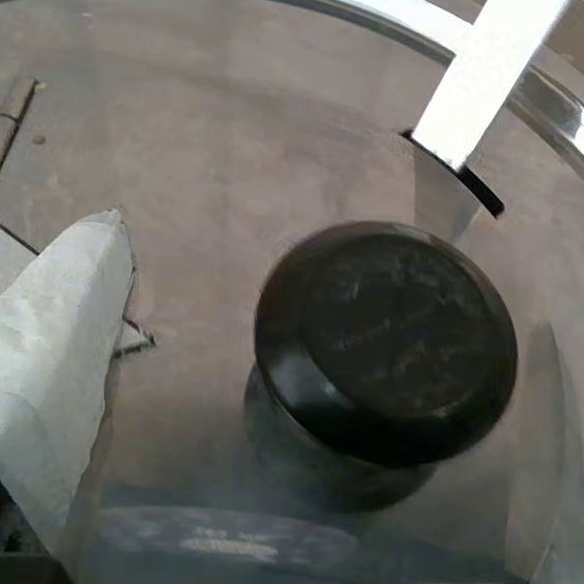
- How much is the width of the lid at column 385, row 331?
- ~4.4 cm
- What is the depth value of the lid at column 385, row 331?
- ~10.7 cm
